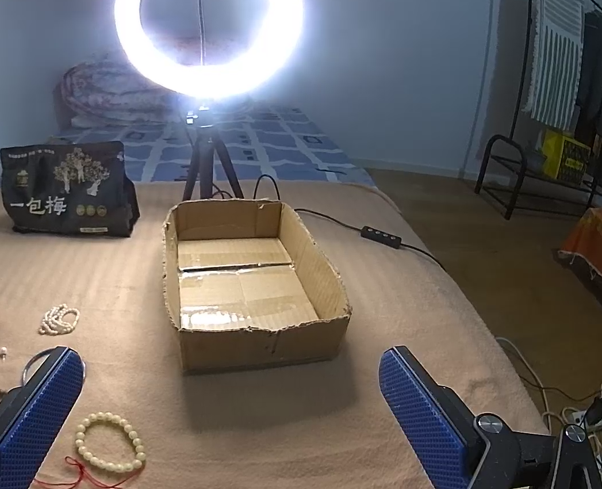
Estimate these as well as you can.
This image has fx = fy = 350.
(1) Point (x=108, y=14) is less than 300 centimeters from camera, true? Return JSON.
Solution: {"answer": true}
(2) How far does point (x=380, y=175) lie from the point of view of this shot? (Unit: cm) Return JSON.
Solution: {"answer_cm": 191.3}
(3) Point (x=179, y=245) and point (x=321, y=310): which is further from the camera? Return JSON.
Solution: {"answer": "point (x=179, y=245)"}
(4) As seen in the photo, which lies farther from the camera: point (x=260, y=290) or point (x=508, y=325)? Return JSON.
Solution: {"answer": "point (x=508, y=325)"}
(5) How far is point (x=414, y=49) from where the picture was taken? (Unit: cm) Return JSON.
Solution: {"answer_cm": 165.9}
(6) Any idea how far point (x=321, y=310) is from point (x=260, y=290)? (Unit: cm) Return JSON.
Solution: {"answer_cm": 8.3}
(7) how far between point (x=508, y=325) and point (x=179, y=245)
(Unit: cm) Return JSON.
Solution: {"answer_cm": 99.7}
